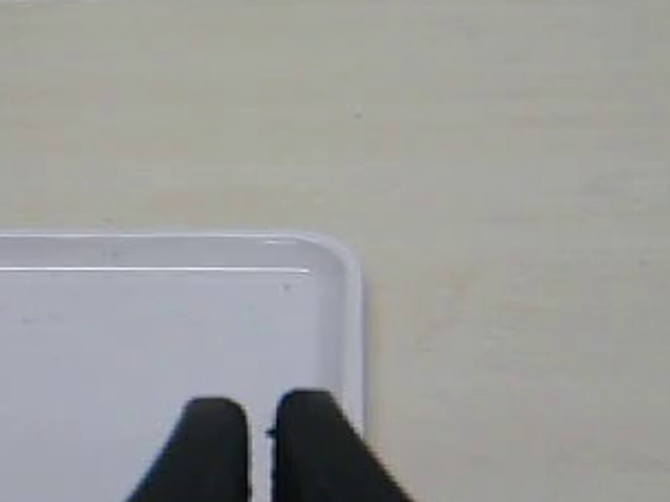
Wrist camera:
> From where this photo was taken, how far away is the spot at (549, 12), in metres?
0.631 metres.
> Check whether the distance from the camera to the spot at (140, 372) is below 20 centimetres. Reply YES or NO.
NO
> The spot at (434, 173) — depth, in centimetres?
I'd estimate 49.8 centimetres.
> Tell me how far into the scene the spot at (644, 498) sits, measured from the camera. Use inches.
Its depth is about 13.8 inches.
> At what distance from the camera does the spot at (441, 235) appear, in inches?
It's about 18.2 inches away.
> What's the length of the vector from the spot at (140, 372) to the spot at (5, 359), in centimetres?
5.3 centimetres or so.
